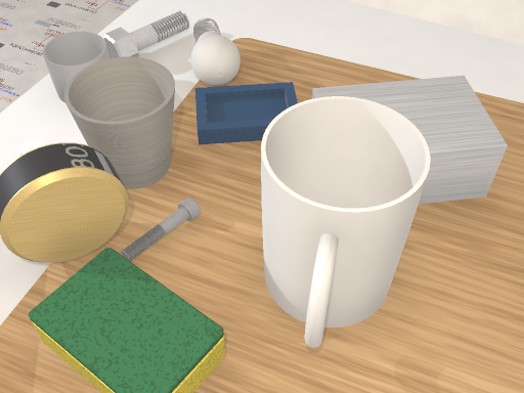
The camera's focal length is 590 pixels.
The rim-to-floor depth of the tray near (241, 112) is 8 mm.
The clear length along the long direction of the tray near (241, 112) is 72 mm.
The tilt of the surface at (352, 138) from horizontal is 89°.
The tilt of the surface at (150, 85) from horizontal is 81°.
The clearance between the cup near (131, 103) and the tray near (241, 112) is 25 mm.
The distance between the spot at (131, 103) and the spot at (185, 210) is 108 mm.
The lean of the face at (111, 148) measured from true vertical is 9°.
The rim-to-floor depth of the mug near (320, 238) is 115 mm.
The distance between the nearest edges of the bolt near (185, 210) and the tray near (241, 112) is 72 mm.
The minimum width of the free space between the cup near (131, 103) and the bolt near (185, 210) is 37 mm.
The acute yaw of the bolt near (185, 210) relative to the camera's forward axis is 43°.
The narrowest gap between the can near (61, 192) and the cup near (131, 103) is 14 mm.
